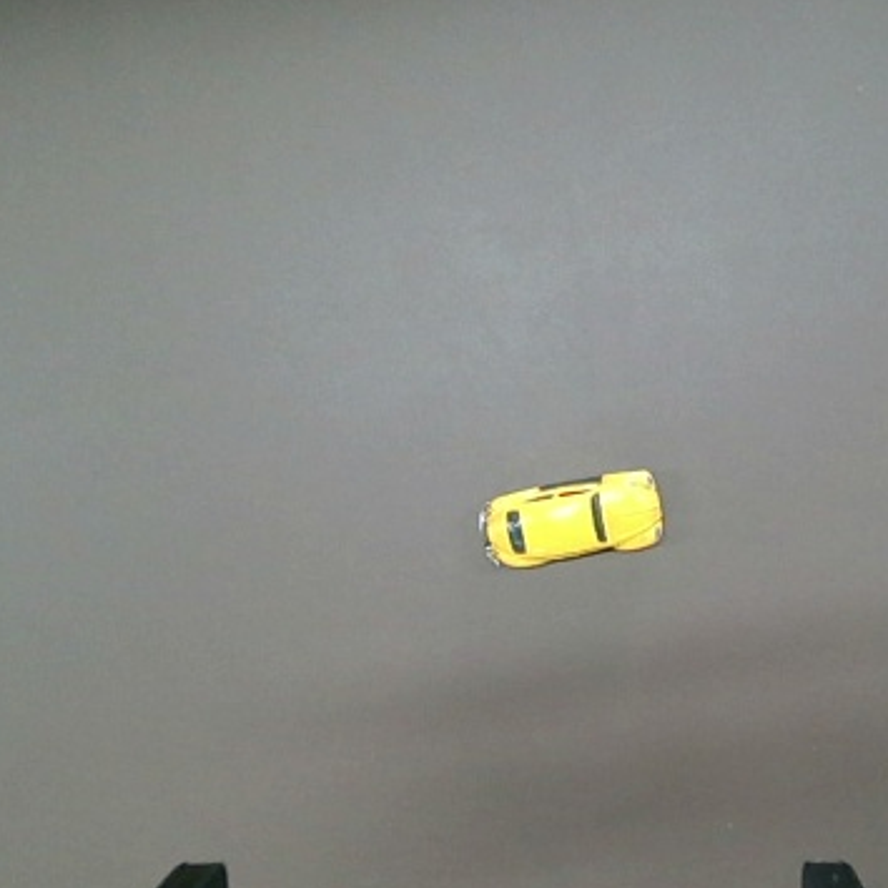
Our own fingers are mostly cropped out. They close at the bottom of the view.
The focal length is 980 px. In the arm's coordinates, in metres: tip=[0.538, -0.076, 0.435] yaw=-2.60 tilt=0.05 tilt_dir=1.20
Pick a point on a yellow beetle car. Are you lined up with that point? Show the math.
Yellow beetle car: pixel (563, 520)
Spot straight below the gripper: (588, 535)
Error right in the image ≈ -0.015 m
Error up in the image ≈ 0.009 m
Image right, in the arm's axes = (cos(yaw), sin(yaw)) = (cos(-2.60), sin(-2.60)) = (-0.857, -0.516)
Image up, in the arm's axes = (-sin(yaw), cos(yaw)) = (0.516, -0.857)
Move = error right * image right + error up * image up = -0.015 * (-0.857, -0.516) + 0.009 * (0.516, -0.857) = (0.017, 0.000) m
New position = tip + move = (0.538, -0.076) + (0.017, 0.000) = (0.555, -0.076) m
Length of the move = sqrt(0.017^2 + 0.000^2) = 0.017 m
Lined up (within 0.02 m)? 0.017 < 0.02, so yes
